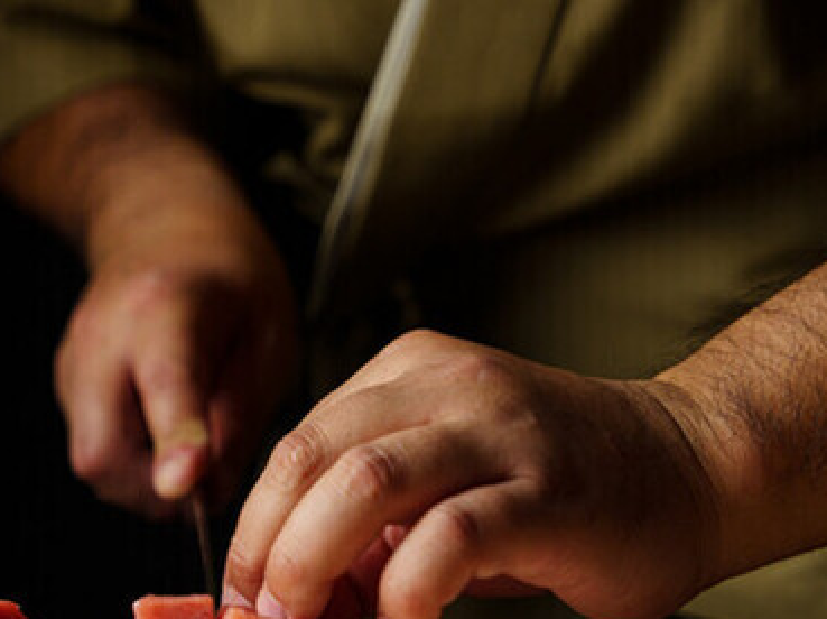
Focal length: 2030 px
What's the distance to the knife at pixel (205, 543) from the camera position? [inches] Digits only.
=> 24.6
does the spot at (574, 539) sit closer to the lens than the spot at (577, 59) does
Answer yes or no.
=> yes
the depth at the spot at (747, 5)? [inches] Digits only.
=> 26.1
